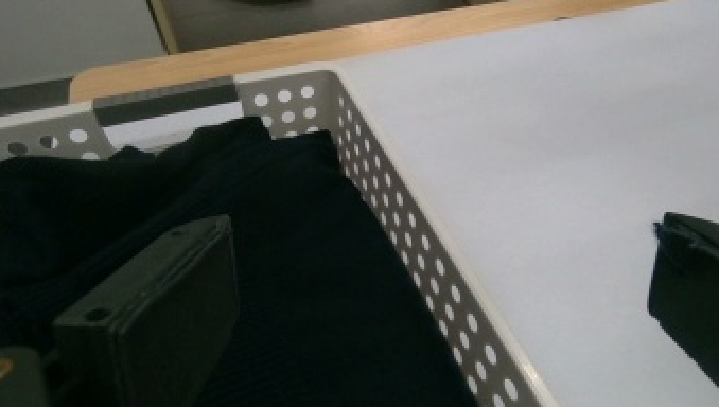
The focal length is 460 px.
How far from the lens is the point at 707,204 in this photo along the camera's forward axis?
1.065ft

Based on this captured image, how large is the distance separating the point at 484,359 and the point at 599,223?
0.181 meters

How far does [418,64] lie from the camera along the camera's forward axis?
450mm

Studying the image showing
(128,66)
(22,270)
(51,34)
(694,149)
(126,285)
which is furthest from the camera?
(51,34)

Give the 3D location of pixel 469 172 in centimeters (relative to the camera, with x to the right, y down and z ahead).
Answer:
(8.5, -2.4, 35.0)

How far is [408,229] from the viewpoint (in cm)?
23.4

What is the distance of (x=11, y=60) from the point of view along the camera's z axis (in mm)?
1265

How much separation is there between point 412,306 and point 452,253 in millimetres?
47

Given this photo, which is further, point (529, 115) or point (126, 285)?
point (529, 115)

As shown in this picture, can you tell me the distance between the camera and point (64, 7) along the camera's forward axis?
1228 mm

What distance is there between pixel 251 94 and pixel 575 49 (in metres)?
0.359

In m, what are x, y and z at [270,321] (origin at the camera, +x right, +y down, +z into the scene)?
(-0.043, 0.058, 0.230)

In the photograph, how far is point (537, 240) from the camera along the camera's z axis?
30.5cm

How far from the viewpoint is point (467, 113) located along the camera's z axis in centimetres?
39.9

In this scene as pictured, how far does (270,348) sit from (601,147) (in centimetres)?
30.7

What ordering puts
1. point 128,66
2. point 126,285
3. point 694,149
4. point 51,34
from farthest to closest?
point 51,34 → point 128,66 → point 694,149 → point 126,285

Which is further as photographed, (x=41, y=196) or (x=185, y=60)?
(x=185, y=60)

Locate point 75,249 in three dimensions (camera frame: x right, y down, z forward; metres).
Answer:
(-0.142, 0.023, 0.241)

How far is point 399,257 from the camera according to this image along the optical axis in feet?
0.830

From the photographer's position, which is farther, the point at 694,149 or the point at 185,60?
the point at 185,60

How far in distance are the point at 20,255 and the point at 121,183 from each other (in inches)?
2.20

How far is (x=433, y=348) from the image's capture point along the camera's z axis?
21.5cm

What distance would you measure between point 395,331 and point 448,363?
0.029m
